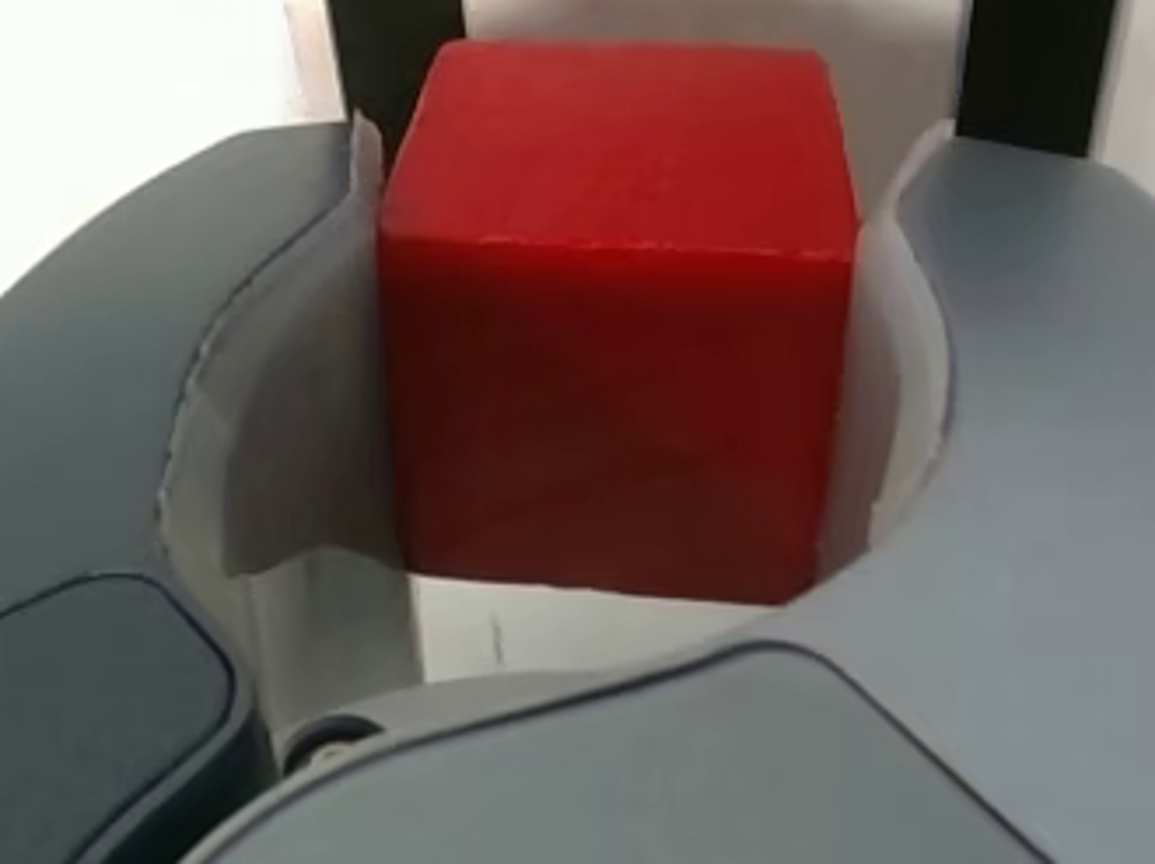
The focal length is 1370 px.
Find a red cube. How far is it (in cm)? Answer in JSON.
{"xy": [694, 383], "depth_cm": 11.3}
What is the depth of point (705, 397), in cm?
11.3
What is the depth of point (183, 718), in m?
0.068
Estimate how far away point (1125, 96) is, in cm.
17.0
